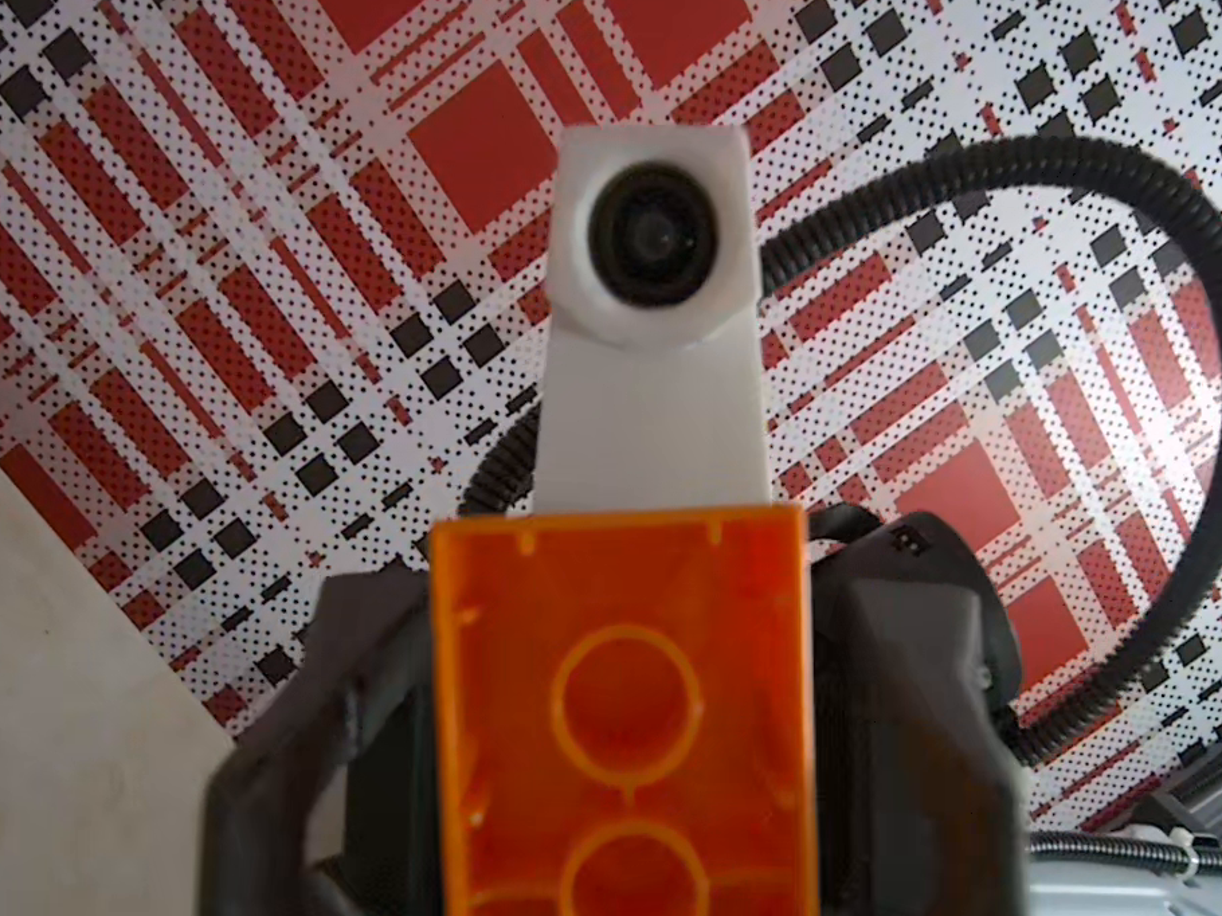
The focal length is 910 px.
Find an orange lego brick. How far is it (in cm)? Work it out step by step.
Pixel: (617, 629)
Edges: (447, 915), (817, 900)
Apparent span = √((817 - 447)² + (915 - 900)²) = 370 px
Real span ≈ 3.3 cm
Depth = focal length × real span / apparent span = 910 × 3.3 / 370 = 8.1 cm
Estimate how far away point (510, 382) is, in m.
0.60
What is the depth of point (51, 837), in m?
0.40
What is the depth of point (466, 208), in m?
0.57
